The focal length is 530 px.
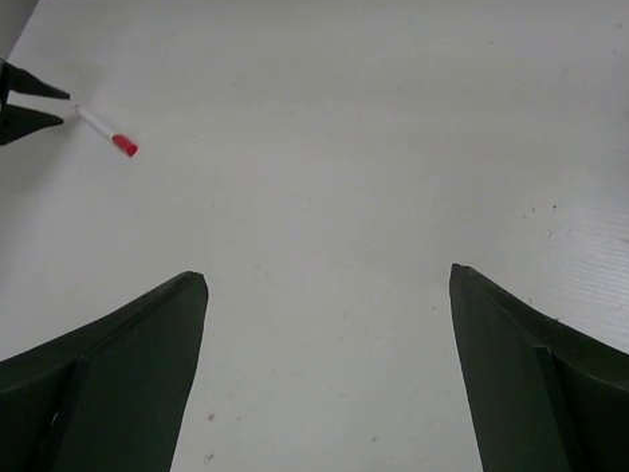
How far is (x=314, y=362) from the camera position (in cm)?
37.3

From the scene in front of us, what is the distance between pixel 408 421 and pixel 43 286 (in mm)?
388

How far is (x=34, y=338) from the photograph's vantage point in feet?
1.692

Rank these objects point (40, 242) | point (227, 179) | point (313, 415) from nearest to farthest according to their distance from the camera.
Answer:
point (313, 415)
point (227, 179)
point (40, 242)

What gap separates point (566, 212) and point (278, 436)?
0.790 ft

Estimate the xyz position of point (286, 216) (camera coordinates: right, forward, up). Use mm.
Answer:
(-22, 423, 16)

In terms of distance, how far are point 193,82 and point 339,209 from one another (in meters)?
0.231

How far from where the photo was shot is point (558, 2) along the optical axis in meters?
0.368

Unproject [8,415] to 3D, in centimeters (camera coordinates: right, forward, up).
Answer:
(-3.7, 6.7, -2.2)

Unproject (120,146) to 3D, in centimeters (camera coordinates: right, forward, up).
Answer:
(-19.7, 54.5, 9.1)

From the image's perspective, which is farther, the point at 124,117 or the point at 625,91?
the point at 124,117

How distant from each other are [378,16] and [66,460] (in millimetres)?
435

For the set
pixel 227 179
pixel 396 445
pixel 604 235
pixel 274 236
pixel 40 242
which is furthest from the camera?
pixel 40 242

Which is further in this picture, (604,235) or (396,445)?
(396,445)

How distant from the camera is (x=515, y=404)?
0.308 ft

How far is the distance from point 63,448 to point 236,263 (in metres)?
0.353

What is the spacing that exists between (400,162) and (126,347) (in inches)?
12.40

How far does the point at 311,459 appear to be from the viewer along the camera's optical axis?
0.351m

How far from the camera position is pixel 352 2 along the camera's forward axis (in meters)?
0.464

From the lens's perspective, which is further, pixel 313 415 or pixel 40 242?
pixel 40 242

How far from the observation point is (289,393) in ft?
1.228

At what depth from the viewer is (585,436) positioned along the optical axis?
0.066 m

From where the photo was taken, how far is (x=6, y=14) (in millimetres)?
778
